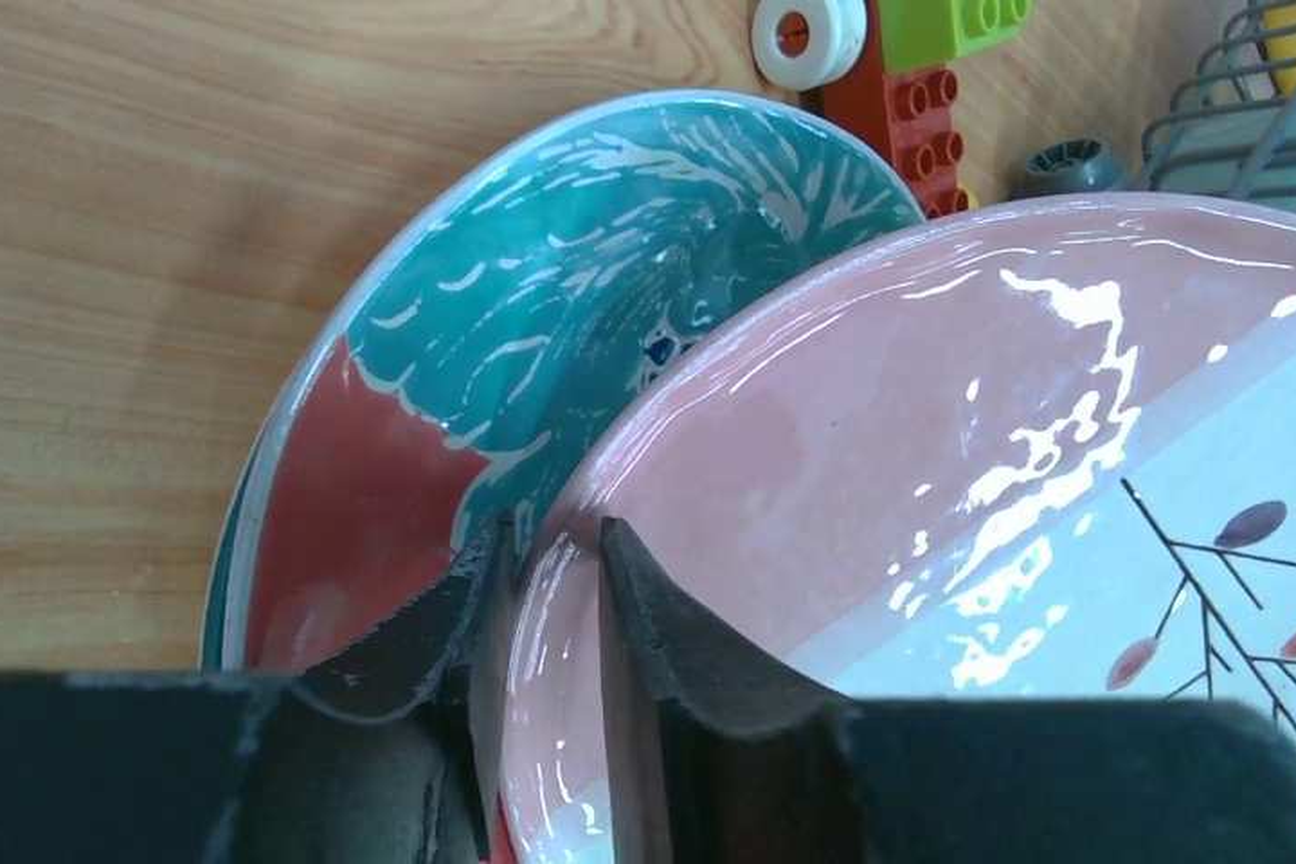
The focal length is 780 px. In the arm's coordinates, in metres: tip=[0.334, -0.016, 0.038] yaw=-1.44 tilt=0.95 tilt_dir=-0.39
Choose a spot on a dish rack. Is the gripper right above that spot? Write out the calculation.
Dish rack: pixel (1232, 143)
Going straight down, the gripper lands at: (557, 530)
Offset right in the picture ≈ 0.253 m
Offset up in the picture ≈ 0.110 m
Picture right, in the arm's axes = (cos(yaw), sin(yaw)) = (cos(-1.44), sin(-1.44)) = (0.130, -0.991)
Picture up, in the arm's axes = (-sin(yaw), cos(yaw)) = (0.991, 0.130)
Move = offset right × picture right + offset up × picture up = 0.253 × (0.130, -0.991) + 0.110 × (0.991, 0.130) = (0.142, -0.236) m
Goal = tip + move = (0.334, -0.016) + (0.142, -0.236) = (0.476, -0.252) m
Length of the move = √(0.142² + (-0.236)²) = 0.275 m
Lined up (within 0.02 m)? 0.275 ≥ 0.02, so no
